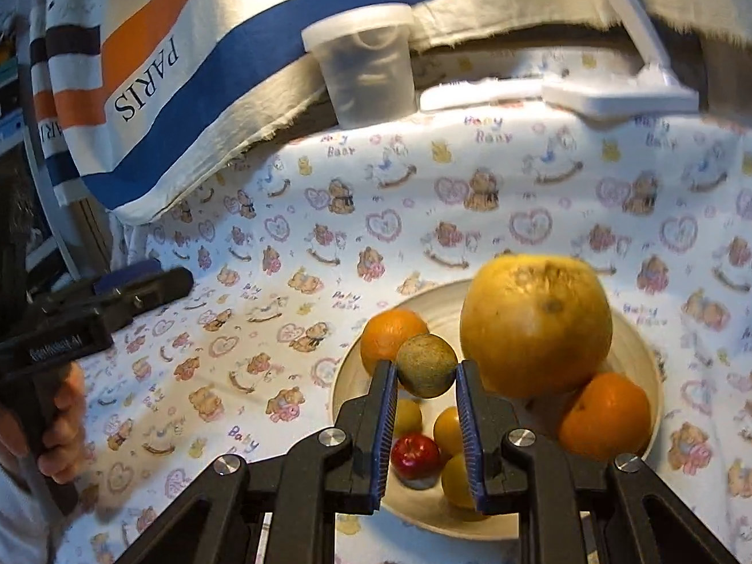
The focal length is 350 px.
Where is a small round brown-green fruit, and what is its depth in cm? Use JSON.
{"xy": [426, 366], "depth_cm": 11.7}
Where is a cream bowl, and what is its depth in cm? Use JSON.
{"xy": [649, 369], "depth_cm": 17.2}
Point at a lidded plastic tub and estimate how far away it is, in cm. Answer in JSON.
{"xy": [366, 66], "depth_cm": 25.4}
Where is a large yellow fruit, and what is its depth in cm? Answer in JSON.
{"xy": [535, 323], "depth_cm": 15.1}
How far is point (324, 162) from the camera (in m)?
0.294
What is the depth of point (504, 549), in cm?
12.7
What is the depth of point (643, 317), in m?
0.237
